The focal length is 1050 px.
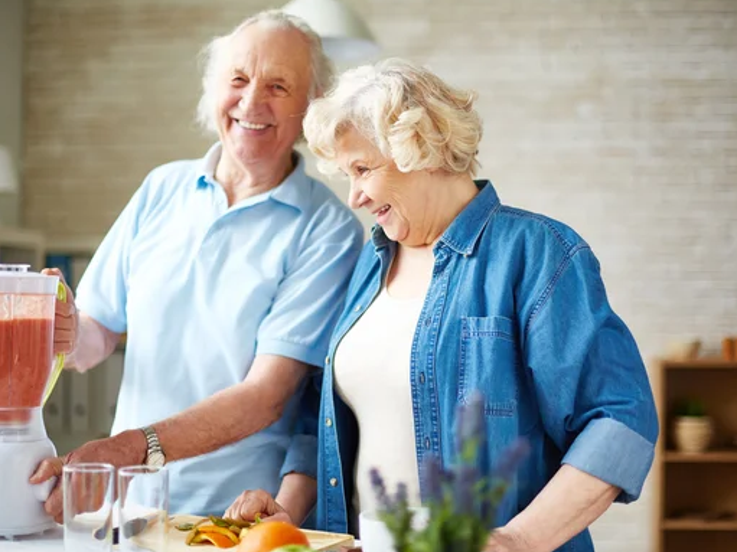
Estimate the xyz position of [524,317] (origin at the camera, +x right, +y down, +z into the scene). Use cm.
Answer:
(24, 7, 164)

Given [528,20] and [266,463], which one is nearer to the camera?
[266,463]

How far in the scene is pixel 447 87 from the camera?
5.82 feet

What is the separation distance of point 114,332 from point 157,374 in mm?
279

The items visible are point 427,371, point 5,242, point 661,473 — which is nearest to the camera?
point 427,371

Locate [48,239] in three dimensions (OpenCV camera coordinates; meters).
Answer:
(-1.60, -0.18, 5.21)

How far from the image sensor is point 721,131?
5.17 m

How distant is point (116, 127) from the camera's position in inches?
206

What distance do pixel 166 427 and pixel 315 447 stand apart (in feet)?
1.07

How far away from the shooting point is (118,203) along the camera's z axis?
523 cm

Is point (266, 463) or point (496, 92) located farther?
point (496, 92)

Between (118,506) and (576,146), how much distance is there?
167 inches

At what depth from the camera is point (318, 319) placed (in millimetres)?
2004

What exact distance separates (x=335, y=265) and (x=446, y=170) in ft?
1.22

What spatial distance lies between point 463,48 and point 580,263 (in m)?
3.76

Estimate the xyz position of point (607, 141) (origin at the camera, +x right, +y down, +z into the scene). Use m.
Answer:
(1.18, -0.66, 5.18)

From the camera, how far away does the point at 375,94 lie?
174cm

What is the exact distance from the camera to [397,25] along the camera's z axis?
17.3ft

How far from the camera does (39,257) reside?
164 inches

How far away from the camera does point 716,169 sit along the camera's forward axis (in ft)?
17.0

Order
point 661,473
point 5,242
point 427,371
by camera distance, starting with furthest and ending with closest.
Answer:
point 661,473 > point 5,242 > point 427,371

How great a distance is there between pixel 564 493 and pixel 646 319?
3781 millimetres

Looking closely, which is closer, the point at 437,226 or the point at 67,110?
the point at 437,226
